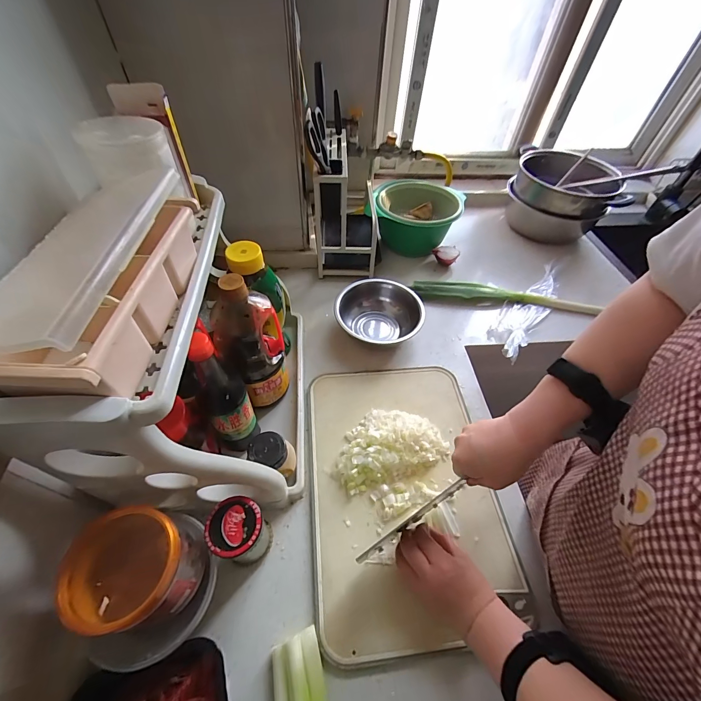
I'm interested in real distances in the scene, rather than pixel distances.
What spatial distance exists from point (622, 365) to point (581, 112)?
4.634ft

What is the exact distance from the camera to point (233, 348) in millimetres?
491

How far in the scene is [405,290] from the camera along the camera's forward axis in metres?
0.72

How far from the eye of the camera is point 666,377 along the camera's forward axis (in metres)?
0.24

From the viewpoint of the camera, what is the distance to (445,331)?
0.75 meters

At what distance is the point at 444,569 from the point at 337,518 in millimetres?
164

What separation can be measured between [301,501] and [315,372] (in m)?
0.23

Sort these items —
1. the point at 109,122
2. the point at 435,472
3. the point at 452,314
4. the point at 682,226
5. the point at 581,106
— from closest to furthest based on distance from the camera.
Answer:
the point at 682,226, the point at 109,122, the point at 435,472, the point at 452,314, the point at 581,106

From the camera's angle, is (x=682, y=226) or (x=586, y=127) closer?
(x=682, y=226)

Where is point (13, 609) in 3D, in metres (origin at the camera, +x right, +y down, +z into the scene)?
(-0.317, 0.243, 0.313)

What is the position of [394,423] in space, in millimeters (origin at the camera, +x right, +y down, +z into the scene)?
(75, 125, 568)

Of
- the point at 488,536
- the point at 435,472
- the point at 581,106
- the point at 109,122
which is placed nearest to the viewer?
the point at 109,122

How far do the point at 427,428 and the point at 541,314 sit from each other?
0.44 metres

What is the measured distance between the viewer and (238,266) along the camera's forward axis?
488 mm

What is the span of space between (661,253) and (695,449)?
230 mm

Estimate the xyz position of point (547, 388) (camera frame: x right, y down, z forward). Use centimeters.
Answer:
(21.7, 4.2, 36.6)

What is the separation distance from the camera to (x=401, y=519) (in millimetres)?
492

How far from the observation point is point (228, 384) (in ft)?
1.46

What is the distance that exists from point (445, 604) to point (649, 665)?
191 mm

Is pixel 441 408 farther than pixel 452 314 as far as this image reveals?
No

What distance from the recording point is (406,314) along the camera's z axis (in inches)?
27.43

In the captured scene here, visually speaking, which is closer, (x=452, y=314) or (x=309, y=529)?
(x=309, y=529)

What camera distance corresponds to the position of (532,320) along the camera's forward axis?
757mm
